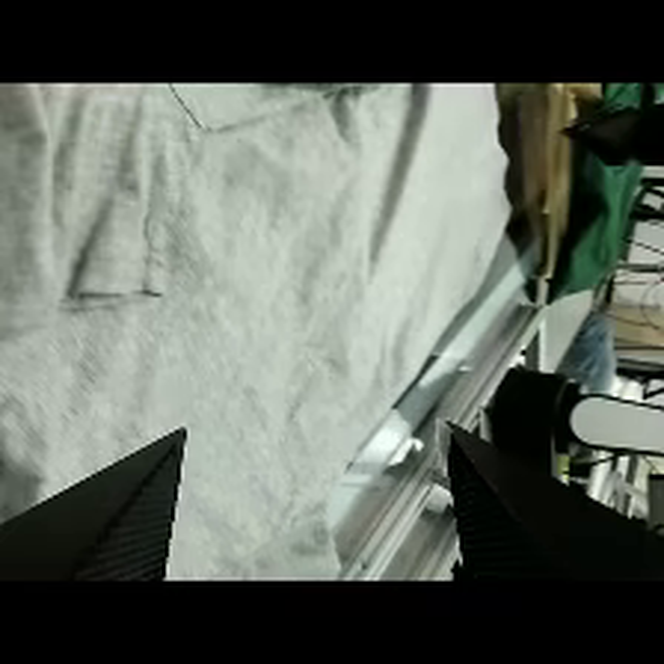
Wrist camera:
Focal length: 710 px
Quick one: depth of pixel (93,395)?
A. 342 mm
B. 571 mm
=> A. 342 mm
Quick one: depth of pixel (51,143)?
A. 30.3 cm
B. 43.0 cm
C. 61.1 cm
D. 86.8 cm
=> A. 30.3 cm
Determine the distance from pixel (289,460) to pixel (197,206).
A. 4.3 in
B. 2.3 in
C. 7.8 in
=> C. 7.8 in
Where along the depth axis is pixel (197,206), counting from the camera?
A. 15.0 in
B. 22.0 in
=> A. 15.0 in
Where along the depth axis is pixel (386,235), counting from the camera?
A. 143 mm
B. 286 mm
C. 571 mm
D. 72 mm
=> C. 571 mm
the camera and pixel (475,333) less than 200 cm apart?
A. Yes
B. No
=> A. Yes
